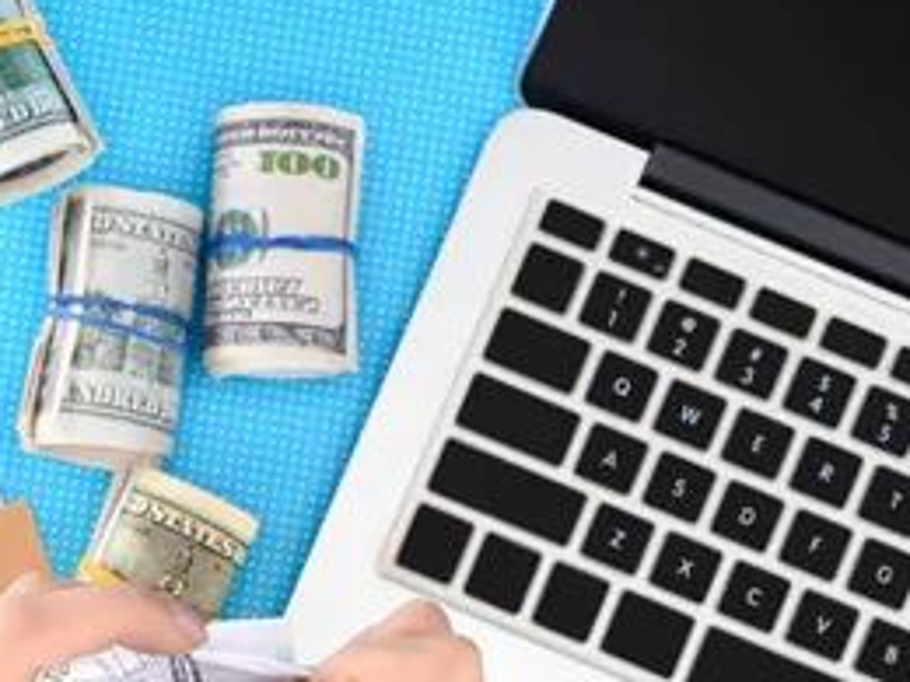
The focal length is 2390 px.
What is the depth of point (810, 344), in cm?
60.2
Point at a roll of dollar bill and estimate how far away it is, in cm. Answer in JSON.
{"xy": [113, 327], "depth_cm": 62.1}
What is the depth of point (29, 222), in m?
0.642
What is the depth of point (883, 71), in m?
0.590
